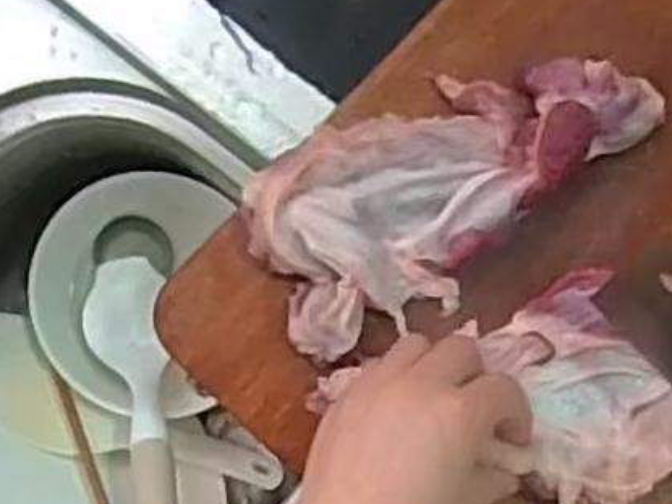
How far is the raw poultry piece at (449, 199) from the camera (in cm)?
52.8
